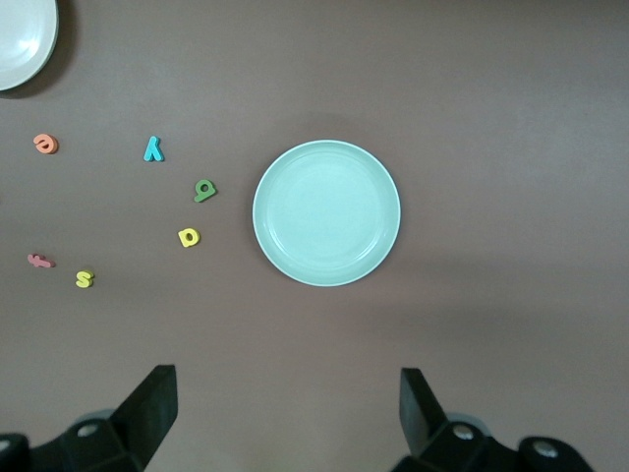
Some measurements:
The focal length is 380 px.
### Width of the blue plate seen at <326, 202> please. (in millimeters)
199 millimeters

